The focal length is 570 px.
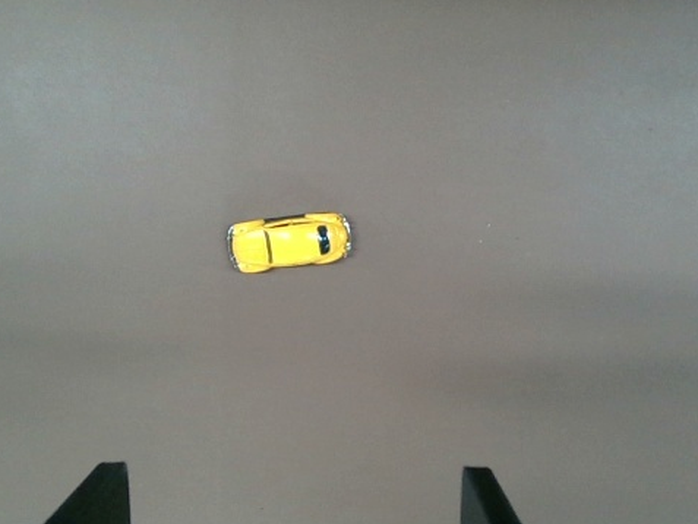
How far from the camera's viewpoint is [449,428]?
0.561 metres

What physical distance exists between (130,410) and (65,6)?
1.273 ft

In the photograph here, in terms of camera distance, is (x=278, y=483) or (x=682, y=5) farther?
(x=278, y=483)

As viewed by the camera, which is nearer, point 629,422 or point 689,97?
point 689,97

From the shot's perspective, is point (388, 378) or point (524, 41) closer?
point (524, 41)

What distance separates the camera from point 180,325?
0.551 m

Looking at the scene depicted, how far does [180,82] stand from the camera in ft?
1.696

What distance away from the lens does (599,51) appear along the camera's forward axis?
0.507m

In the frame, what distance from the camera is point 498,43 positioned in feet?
1.666

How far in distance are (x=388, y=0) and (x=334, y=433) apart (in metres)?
0.411

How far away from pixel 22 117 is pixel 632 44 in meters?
0.560

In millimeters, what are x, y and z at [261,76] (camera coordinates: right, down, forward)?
(-80, -168, 516)

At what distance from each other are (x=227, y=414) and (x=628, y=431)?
39.8cm

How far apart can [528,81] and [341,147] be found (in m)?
0.178

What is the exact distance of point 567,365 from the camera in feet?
1.800

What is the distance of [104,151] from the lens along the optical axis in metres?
0.527

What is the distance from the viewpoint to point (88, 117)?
52.3 centimetres

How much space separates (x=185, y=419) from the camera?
0.565m

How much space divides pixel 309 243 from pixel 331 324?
3.60 inches

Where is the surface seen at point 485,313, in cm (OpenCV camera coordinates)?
(13.0, 5.0, 54.4)

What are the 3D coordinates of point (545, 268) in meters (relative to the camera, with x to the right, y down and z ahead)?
(0.184, 0.006, 0.536)
